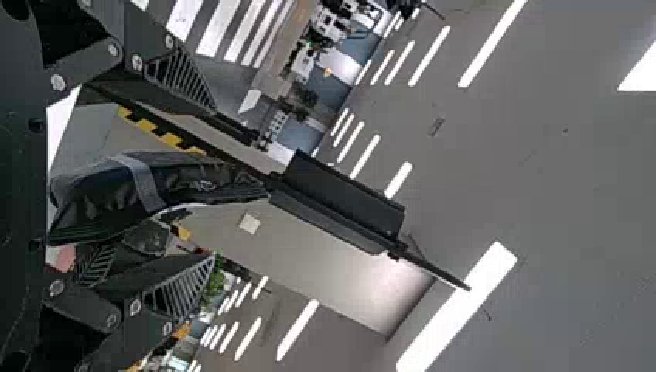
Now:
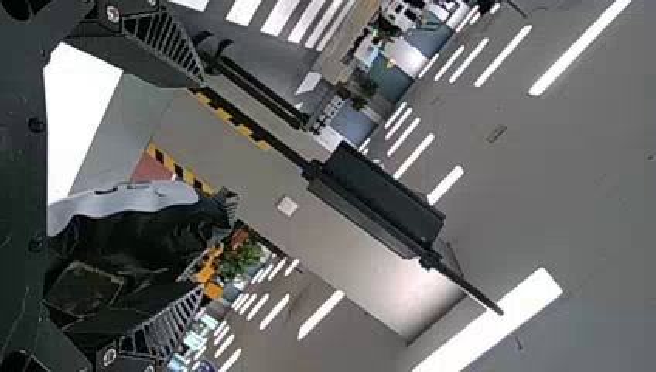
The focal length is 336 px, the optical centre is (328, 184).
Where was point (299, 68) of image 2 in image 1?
[238, 87]
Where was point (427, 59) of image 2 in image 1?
[361, 66]
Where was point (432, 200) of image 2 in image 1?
[389, 196]
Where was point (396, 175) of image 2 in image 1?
[352, 177]
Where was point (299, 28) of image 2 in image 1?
[233, 47]
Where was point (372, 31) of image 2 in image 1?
[305, 44]
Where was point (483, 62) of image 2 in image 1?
[413, 64]
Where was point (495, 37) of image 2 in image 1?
[420, 40]
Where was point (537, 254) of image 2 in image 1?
[490, 230]
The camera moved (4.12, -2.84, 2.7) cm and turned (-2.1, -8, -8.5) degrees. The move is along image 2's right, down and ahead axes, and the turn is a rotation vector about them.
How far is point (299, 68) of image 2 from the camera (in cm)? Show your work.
In image 1: (238, 87)
Lens distortion: small
With the camera's turn undone = (238, 87) rotated by (2.1, 8, 8.5) degrees = (302, 67)
Disparity in x = 302 - 299 = 3 px, too small to triangulate
Depth by eye: about 525.7 cm
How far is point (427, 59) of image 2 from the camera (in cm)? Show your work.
In image 1: (361, 66)
Lens distortion: small
With the camera's turn undone = (361, 66) rotated by (2.1, 8, 8.5) degrees = (429, 59)
Disparity in x = 429 - 427 = 2 px, too small to triangulate
Depth by eye: about 1121.3 cm
